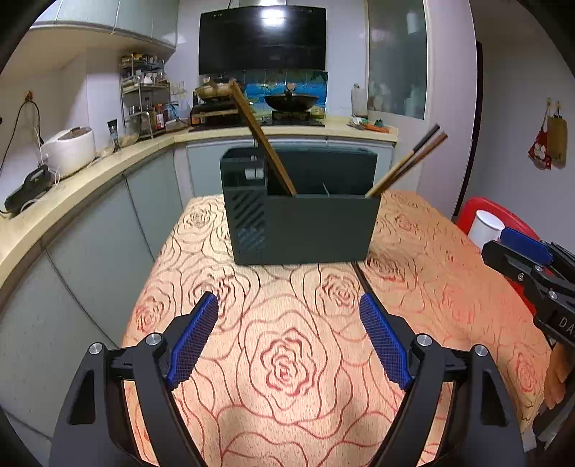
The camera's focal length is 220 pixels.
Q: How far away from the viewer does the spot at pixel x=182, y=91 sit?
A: Around 1.240 m.
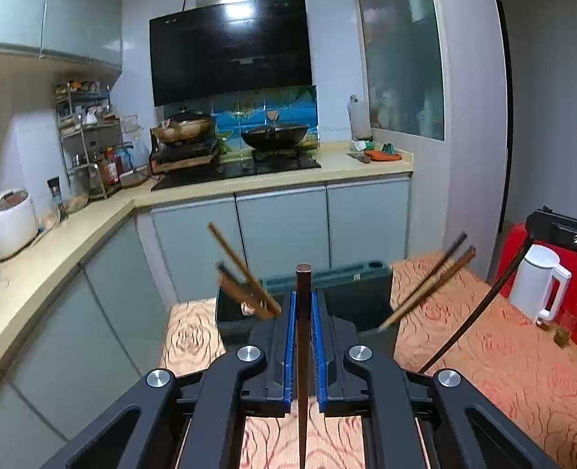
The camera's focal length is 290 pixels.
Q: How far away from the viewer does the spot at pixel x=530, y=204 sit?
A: Around 1.670 m.
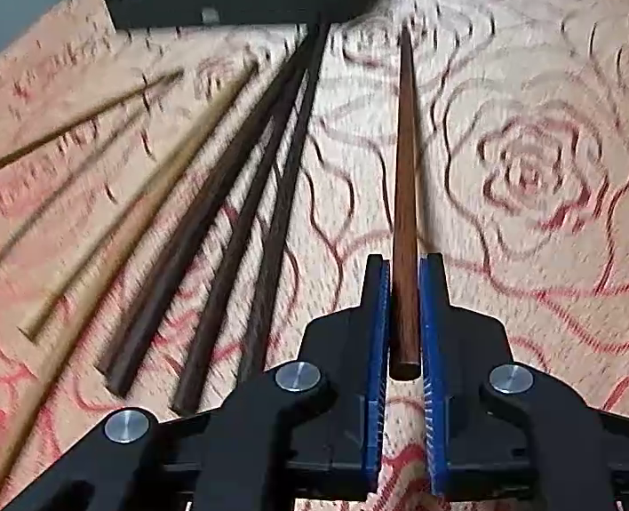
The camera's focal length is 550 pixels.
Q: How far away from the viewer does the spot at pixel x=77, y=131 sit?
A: Around 0.306 m.
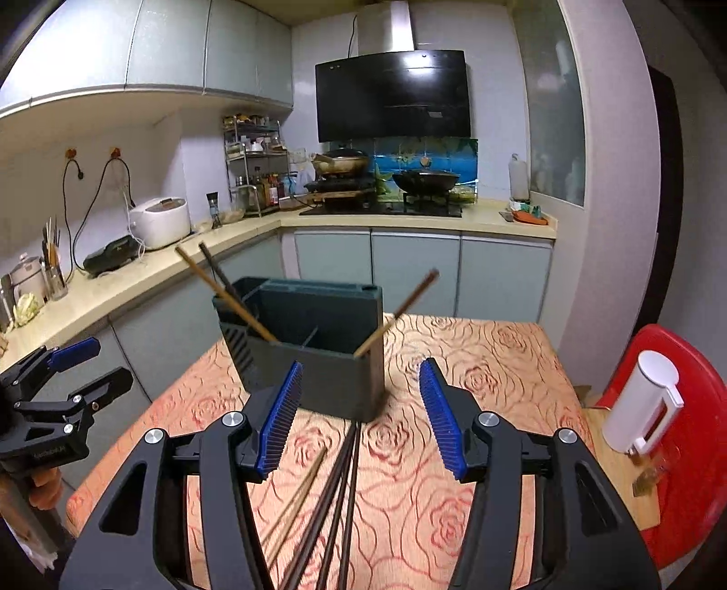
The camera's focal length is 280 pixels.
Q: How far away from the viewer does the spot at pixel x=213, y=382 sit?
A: Around 0.413 m.
